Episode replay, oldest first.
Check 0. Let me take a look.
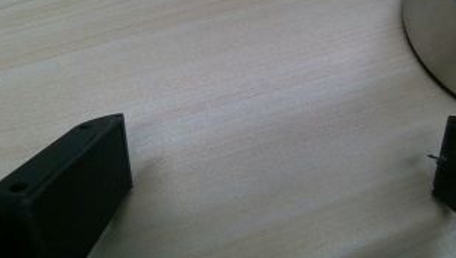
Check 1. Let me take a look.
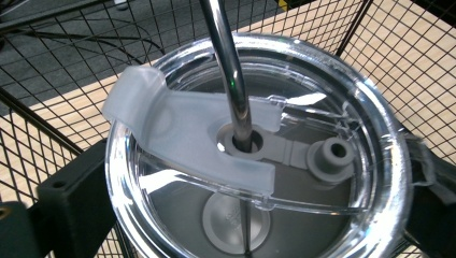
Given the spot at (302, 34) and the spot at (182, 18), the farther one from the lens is the spot at (182, 18).
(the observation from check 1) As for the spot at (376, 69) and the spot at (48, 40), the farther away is the spot at (48, 40).
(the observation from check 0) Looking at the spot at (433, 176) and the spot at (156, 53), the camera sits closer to the spot at (433, 176).
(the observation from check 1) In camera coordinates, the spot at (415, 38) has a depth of 36.1 centimeters.
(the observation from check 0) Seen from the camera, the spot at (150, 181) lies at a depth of 10.6 centimeters.
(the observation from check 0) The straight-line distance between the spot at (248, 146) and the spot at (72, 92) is 6.8 centimeters.
